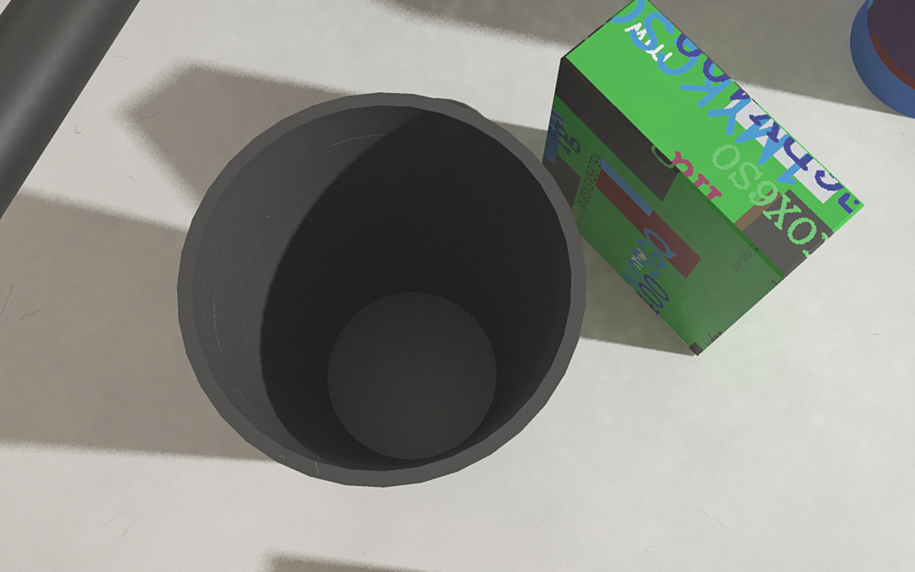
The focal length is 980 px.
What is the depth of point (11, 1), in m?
0.209
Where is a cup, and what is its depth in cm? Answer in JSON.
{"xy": [382, 289], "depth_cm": 29.7}
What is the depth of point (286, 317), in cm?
25.4
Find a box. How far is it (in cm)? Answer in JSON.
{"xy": [683, 175], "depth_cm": 22.3}
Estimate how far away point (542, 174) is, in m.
0.201
